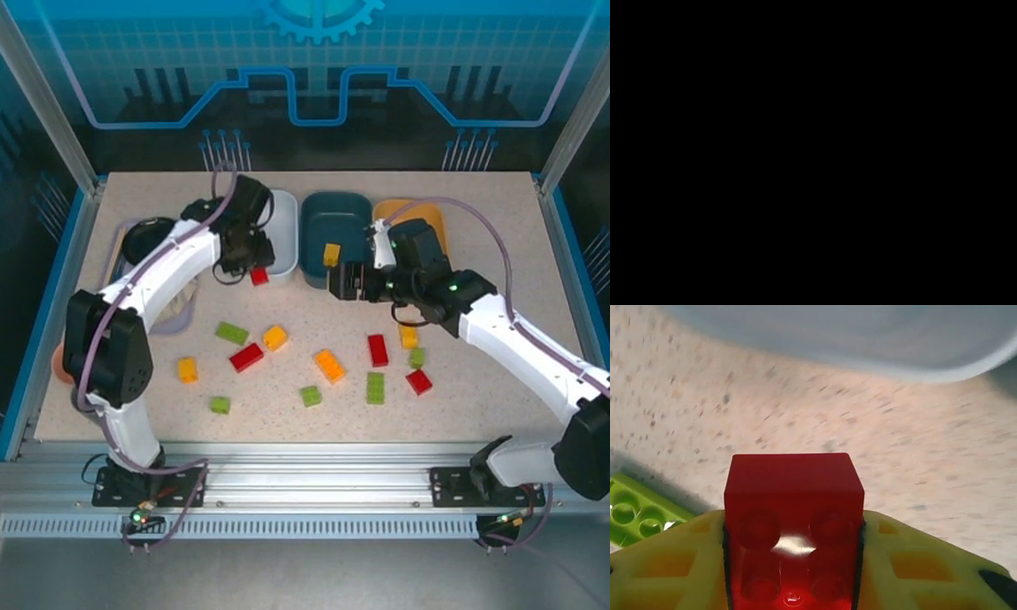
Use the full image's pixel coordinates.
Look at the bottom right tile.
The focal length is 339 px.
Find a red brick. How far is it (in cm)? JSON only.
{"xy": [793, 503], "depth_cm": 7.5}
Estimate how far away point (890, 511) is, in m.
0.21
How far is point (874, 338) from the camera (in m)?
0.18
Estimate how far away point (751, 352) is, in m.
0.18
